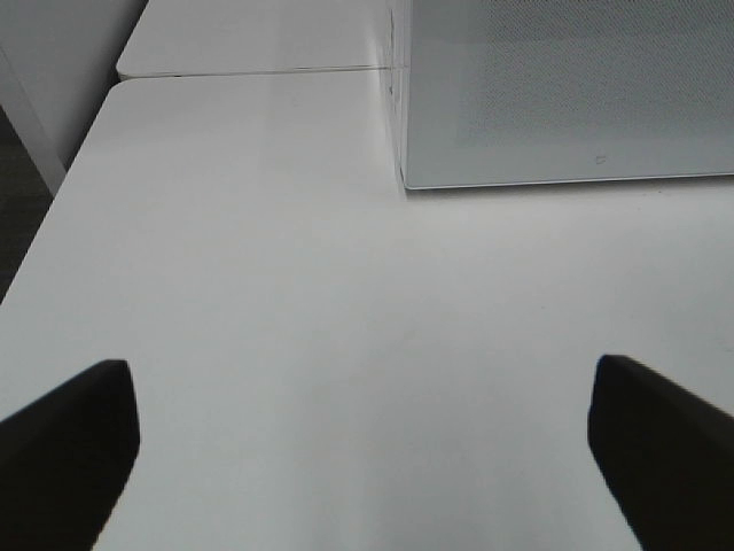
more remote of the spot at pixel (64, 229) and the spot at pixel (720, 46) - the spot at pixel (64, 229)
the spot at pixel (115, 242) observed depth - 527mm
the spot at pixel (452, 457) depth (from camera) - 371mm
